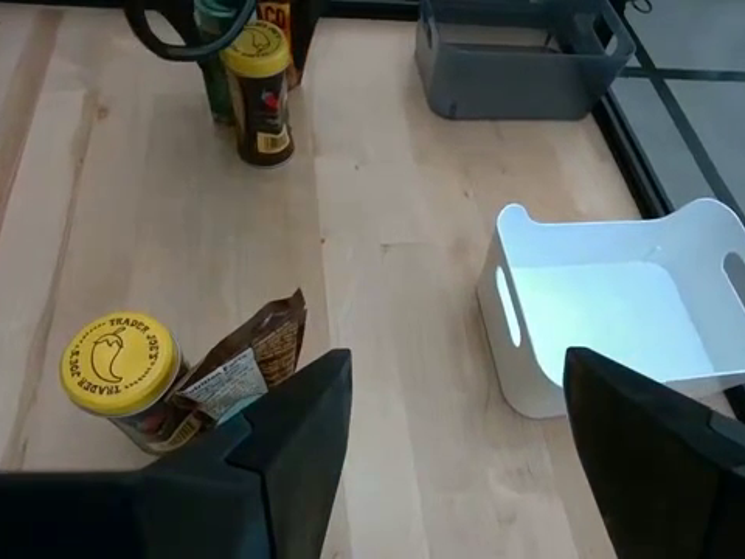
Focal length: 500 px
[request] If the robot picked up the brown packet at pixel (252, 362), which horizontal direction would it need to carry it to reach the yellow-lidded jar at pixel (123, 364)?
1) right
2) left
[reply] 2)
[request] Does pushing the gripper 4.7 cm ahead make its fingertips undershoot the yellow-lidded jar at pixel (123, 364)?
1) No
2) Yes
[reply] 2)
